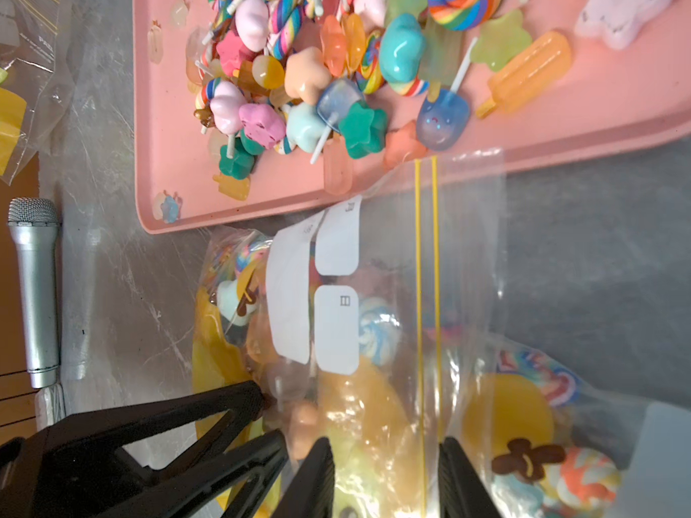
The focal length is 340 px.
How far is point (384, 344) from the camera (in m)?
0.121
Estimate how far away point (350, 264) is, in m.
0.125
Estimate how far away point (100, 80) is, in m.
0.382
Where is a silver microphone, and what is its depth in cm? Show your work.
Location: (34, 218)
Edges: (30, 198), (55, 382)
Apparent span = √((55 - 30)² + (382 - 198)²) = 186 px
Physical span ≈ 23.2 cm
Distance from the camera = focal length × physical span / apparent span = 340 × 23.2 / 186 = 42.4 cm
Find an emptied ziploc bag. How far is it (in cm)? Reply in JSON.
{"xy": [350, 311], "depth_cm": 12.6}
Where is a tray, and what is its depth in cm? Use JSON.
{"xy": [633, 98], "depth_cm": 11.0}
